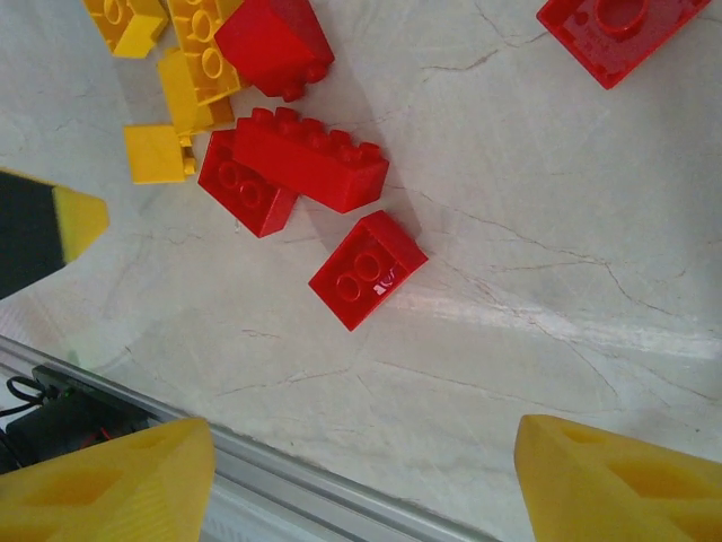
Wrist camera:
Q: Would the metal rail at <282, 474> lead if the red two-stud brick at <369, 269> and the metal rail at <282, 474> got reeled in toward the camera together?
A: no
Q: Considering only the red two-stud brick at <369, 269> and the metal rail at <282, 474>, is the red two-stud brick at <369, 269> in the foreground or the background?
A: the foreground
